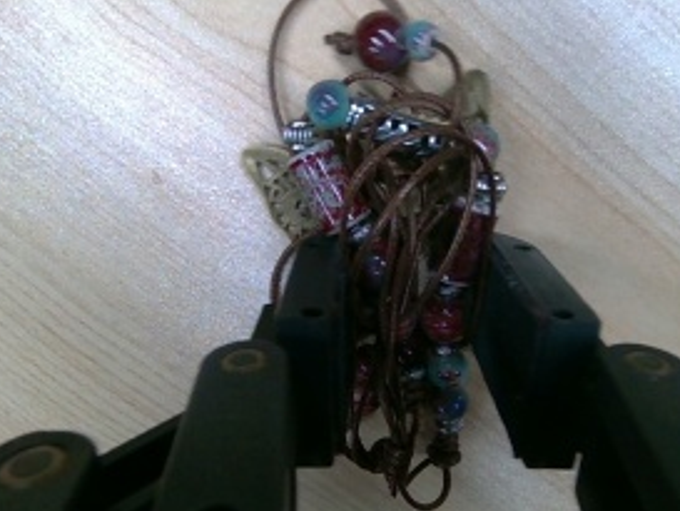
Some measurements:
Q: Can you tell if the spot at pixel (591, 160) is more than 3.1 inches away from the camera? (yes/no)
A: Yes
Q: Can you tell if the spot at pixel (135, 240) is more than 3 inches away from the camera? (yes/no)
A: Yes
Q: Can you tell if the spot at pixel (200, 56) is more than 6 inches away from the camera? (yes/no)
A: No
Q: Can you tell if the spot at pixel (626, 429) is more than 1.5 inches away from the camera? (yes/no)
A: Yes
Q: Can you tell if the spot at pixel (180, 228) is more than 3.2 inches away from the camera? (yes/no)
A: Yes
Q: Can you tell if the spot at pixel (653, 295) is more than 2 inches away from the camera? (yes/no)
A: Yes
